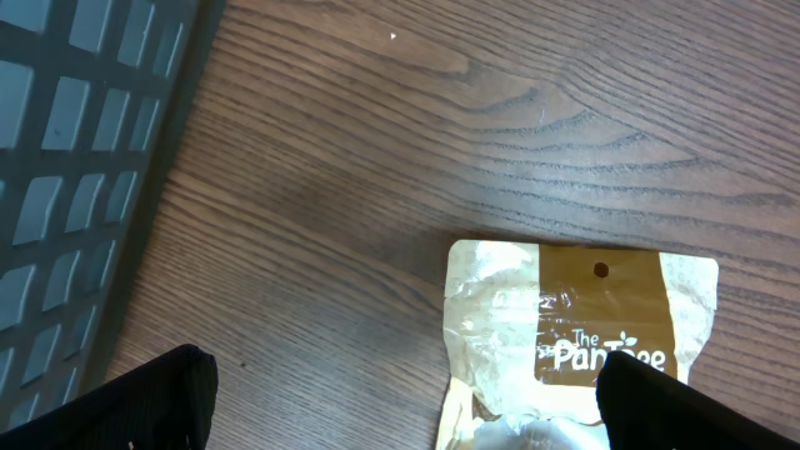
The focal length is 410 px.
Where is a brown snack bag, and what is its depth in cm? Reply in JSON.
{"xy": [551, 305], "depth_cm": 18.8}
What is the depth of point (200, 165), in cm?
24.1
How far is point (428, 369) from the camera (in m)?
0.24
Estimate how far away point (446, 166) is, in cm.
22.9
